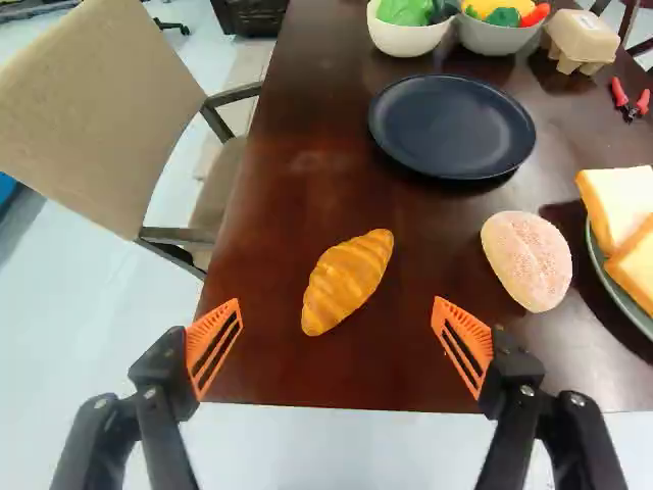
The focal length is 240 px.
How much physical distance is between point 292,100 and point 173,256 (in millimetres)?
453

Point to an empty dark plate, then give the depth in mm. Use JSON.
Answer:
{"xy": [452, 124], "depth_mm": 398}

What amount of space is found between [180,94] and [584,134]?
81.0 centimetres

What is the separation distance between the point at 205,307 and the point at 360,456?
2.741 feet

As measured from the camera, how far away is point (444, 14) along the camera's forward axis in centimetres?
43.4

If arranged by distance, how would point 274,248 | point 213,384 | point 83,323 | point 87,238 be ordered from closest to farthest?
1. point 213,384
2. point 274,248
3. point 83,323
4. point 87,238

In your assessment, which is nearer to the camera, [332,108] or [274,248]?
[274,248]

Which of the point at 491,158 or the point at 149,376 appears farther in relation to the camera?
the point at 491,158

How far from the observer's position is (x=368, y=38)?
537mm

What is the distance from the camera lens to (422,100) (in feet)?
1.392

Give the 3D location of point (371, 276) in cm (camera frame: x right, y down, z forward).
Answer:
(3.6, 2.2, 24.8)

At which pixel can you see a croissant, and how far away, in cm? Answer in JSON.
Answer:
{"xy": [349, 283], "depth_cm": 23.9}

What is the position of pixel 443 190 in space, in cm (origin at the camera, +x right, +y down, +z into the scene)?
(15.1, -9.1, 34.3)

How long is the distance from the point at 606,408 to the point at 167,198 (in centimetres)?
160.4

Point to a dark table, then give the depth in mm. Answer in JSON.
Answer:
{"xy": [305, 163], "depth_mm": 371}

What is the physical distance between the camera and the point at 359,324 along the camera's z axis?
0.262 m

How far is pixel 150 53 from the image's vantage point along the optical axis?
482mm

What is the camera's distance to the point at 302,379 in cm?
23.9

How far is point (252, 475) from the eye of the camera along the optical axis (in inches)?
30.33

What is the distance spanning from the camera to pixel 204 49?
1944 millimetres
